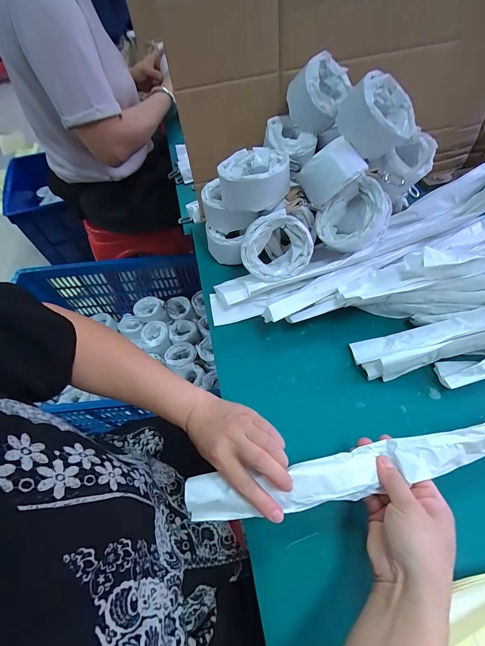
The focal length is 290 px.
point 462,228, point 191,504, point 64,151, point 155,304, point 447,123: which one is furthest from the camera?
point 155,304

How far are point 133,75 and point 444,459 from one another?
106.5 centimetres

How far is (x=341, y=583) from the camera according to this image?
0.954 ft

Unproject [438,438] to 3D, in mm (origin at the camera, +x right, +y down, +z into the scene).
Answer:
(194, 114, 287)

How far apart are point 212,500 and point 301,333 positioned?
0.248 metres

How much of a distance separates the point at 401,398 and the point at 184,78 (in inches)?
20.71

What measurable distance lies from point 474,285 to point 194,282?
831 mm

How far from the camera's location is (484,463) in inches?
13.55

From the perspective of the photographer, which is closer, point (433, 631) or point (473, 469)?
point (433, 631)

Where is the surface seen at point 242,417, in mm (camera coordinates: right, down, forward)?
(0, 101, 314)

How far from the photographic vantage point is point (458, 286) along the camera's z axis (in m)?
0.392

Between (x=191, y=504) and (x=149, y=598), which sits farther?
(x=191, y=504)

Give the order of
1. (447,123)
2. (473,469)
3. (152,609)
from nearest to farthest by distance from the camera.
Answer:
(152,609)
(473,469)
(447,123)

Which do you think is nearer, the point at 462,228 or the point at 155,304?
the point at 462,228

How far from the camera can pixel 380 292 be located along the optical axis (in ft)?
1.235

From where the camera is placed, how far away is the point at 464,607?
0.276 metres

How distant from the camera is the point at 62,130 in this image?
2.233 ft

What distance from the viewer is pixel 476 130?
0.585m

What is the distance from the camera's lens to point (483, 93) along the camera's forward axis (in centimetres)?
54.5

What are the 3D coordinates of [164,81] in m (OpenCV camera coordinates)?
(-0.186, -0.577, 0.696)

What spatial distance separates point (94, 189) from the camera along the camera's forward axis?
77.9 centimetres

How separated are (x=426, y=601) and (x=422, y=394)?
0.749 ft

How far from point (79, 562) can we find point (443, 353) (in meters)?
0.413
